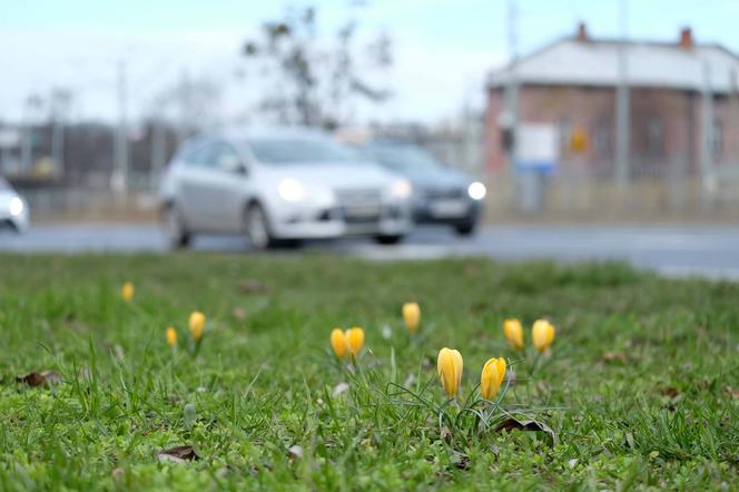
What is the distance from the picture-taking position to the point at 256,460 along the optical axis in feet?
7.21

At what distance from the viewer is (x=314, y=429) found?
2396mm

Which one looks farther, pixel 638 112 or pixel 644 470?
pixel 638 112

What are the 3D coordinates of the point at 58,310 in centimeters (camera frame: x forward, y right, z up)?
(501, -145, -30)

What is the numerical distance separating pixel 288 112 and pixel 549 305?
24.8 m

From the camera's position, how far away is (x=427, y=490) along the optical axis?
203 centimetres

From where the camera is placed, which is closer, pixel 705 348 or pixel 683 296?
pixel 705 348

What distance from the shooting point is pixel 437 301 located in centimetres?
585

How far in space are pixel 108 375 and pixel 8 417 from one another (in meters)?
0.44

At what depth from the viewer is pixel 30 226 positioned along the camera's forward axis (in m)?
33.0

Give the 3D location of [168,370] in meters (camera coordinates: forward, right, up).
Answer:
(3.23, -0.60, -0.37)

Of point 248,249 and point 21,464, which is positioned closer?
point 21,464

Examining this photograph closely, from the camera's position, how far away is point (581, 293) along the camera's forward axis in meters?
6.08

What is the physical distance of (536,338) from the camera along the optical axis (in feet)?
11.4

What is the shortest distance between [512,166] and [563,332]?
2716 centimetres

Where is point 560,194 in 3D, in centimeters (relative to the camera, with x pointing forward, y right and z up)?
(3086, 548, 149)

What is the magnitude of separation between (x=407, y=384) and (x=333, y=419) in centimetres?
79

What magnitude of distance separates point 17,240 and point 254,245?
9.88 m

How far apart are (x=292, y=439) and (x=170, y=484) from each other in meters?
0.45

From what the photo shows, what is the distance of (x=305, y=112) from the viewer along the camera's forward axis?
2873 centimetres

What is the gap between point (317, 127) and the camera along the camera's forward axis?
1136 inches

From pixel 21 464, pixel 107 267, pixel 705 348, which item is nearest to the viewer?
pixel 21 464

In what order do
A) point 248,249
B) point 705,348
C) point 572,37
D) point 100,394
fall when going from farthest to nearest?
point 572,37
point 248,249
point 705,348
point 100,394
